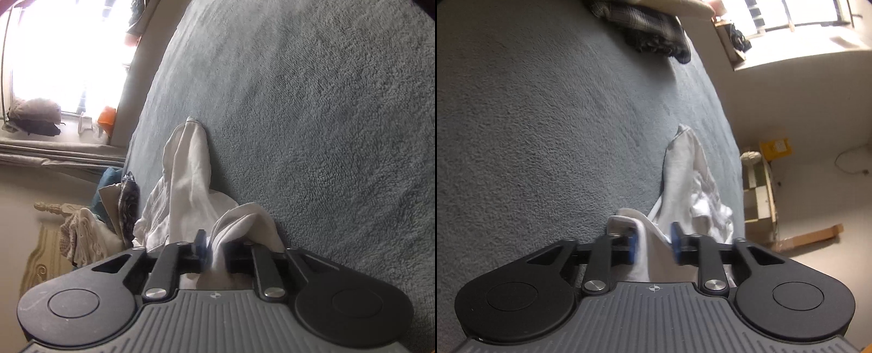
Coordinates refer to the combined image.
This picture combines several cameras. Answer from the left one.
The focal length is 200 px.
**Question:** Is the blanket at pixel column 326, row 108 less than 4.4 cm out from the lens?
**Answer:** no

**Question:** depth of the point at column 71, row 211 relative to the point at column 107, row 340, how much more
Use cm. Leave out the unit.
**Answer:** 137.4

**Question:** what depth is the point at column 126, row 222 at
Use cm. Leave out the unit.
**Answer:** 55.1

